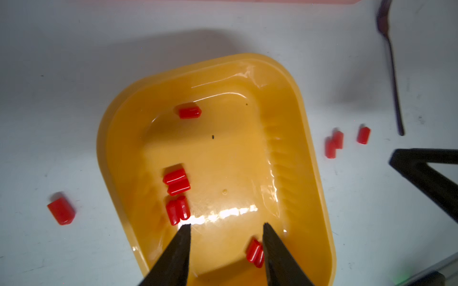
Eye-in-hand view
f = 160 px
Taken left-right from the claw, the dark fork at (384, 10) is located 23 cm to the right.
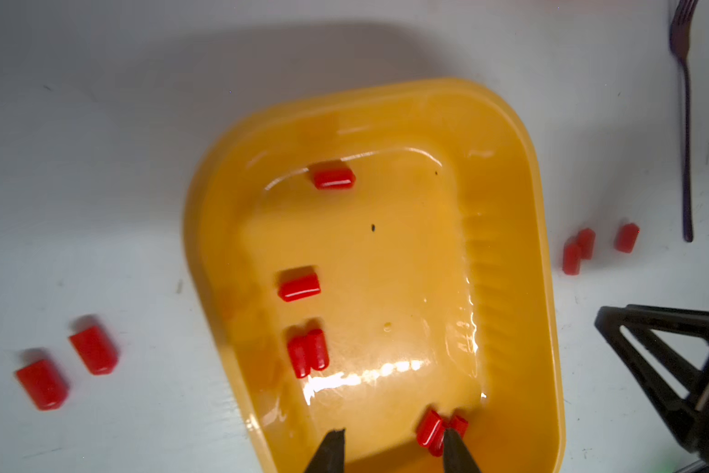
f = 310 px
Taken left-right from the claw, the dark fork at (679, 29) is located 24 cm to the right.
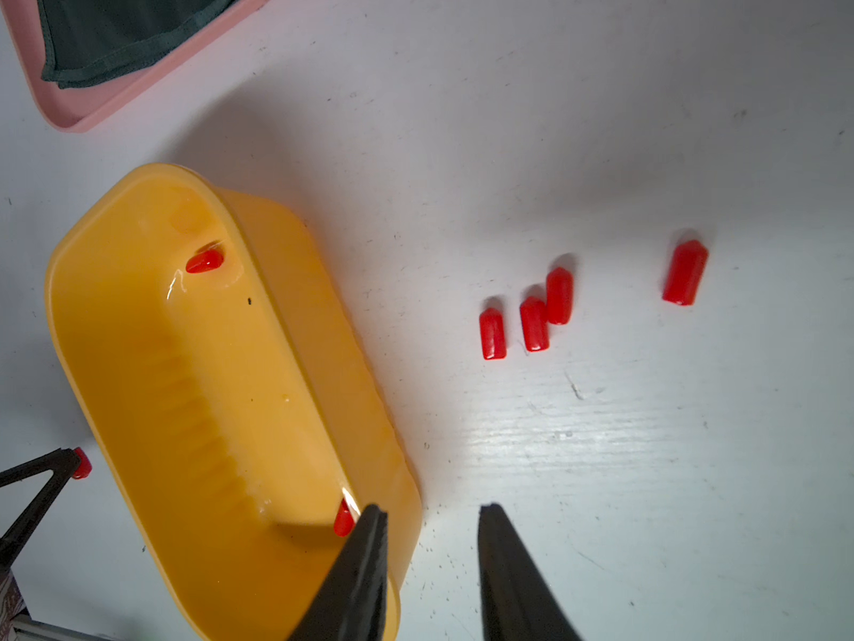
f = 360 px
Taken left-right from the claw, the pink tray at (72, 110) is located 25 cm to the left.
